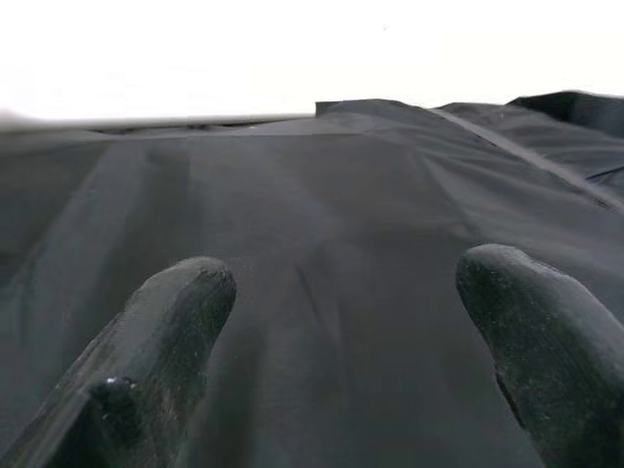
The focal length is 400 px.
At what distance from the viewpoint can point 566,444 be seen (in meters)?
0.07

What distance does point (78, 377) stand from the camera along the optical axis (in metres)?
0.06

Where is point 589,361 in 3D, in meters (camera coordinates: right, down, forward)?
(0.042, 0.020, 0.060)

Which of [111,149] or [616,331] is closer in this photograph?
[616,331]

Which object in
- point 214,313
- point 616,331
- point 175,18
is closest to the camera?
point 616,331

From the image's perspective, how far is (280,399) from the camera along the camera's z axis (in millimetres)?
121

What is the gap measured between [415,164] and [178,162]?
15.2cm

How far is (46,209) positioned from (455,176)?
0.763 feet

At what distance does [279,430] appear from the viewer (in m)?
0.11

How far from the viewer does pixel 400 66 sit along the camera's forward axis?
0.55 metres

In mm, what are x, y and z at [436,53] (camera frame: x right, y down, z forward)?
(173, -248, 552)

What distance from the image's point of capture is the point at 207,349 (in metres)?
0.08

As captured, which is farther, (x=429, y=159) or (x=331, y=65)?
(x=331, y=65)

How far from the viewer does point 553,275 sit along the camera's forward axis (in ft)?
0.24

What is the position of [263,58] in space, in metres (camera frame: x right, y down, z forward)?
(-0.067, -0.230, 0.528)

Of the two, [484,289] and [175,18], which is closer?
[484,289]

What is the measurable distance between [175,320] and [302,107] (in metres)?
0.51

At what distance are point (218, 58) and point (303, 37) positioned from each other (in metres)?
0.12

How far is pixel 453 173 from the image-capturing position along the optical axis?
248 millimetres

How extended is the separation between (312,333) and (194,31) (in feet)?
1.61

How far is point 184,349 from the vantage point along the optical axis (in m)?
0.07

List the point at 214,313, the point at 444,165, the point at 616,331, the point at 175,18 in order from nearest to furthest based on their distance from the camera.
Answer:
the point at 616,331 → the point at 214,313 → the point at 444,165 → the point at 175,18

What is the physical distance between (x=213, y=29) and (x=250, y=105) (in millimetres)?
113
